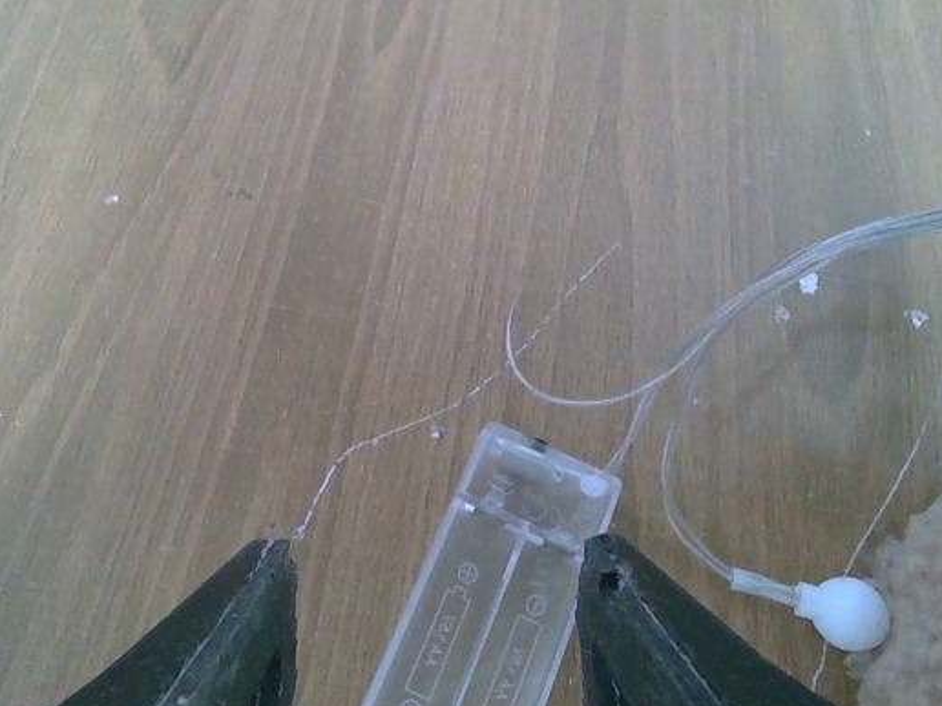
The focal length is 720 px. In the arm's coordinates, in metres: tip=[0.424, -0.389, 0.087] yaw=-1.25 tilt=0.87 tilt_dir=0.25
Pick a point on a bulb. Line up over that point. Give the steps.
Bulb: at (846, 612)
Spot straight below the gripper: (415, 609)
Offset right in the image ≈ 0.096 m
Offset up in the image ≈ -0.002 m
Image right, in the arm's axes = (cos(yaw), sin(yaw)) = (cos(-1.25), sin(-1.25)) = (0.315, -0.949)
Image up, in the arm's axes = (-sin(yaw), cos(yaw)) = (0.949, 0.315)
Move = offset right · image right + offset up · image up = 0.096 · (0.315, -0.949) + (-0.002) · (0.949, 0.315) = (0.028, -0.092) m
Target = tip + move = (0.424, -0.389) + (0.028, -0.092) = (0.452, -0.481) m
Distance to move = √(0.028² + (-0.092)²) = 0.096 m
Already lined up (within 0.02 m)? 0.096 ≥ 0.02, so no
